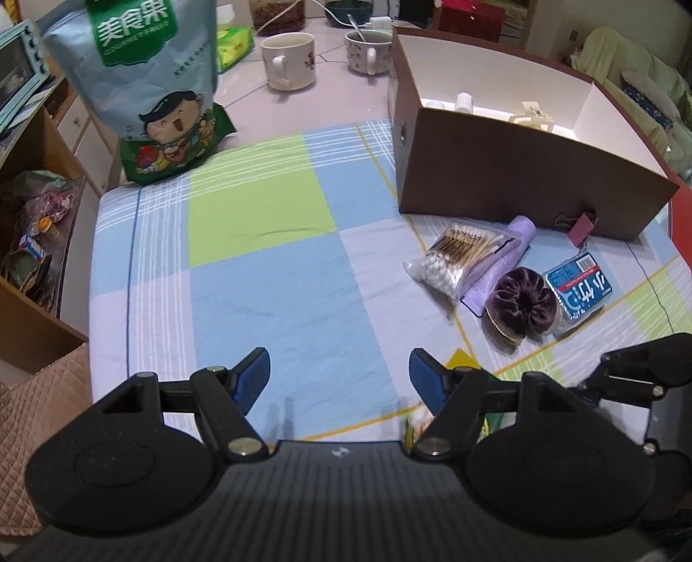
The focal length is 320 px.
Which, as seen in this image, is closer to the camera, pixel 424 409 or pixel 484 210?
pixel 424 409

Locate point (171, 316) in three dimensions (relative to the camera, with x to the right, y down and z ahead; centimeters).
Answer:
(-15.0, 3.6, 25.8)

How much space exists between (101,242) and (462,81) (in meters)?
0.531

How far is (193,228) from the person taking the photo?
12.07 inches

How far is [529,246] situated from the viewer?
0.292 metres

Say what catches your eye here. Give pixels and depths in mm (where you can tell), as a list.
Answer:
- checked cloth (268, 276): 277 mm
- cushioned sofa (639, 87)
- cluttered wooden shelf (30, 241)
- tissue pack (233, 41): 501 mm
- snack bag (151, 82): 241 mm
- toaster oven (19, 73)

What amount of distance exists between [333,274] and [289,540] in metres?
0.244

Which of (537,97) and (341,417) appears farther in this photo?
(537,97)

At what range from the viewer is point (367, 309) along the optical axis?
26.1 cm

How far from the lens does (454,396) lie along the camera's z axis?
81mm

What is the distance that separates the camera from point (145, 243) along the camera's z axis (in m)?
0.298

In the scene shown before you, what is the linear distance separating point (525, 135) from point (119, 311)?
0.396 m

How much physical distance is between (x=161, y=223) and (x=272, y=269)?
148 mm

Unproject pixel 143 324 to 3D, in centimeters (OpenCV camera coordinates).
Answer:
(-17.9, 4.5, 25.3)

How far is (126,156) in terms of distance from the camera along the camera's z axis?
1.011ft

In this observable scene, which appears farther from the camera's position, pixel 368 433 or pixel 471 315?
pixel 471 315

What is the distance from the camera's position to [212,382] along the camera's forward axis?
89 mm

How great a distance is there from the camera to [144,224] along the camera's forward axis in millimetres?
312
